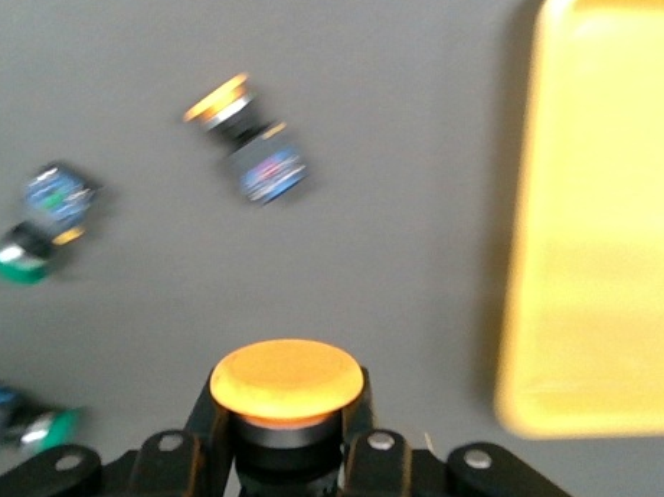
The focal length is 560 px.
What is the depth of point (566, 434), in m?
0.422
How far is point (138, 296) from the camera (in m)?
0.399
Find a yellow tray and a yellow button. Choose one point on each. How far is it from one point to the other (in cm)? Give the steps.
Yellow tray: pixel (637, 332), depth ≈ 43.6 cm
Yellow button: pixel (283, 382), depth ≈ 13.7 cm
Difference across the image ≈ 26.8 cm
Depth difference = 43.6 − 13.7 = 29.9 cm
Total distance = √(difference across the image² + depth difference²) = √(26.8² + 29.9²) = 40.2 cm
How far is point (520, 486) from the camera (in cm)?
10.0
